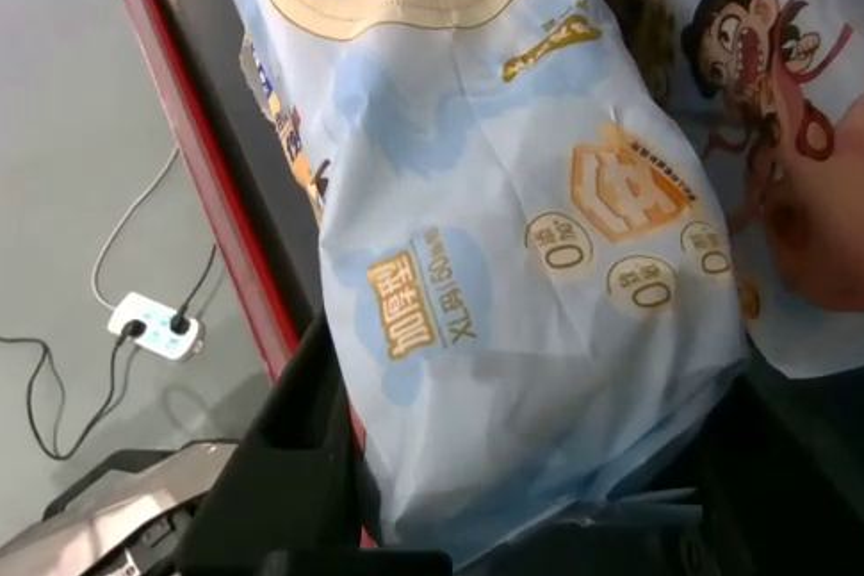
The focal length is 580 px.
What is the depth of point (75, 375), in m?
1.18
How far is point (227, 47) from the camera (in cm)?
24.4
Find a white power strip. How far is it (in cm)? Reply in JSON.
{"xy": [173, 345], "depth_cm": 116.8}
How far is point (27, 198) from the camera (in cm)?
131.8
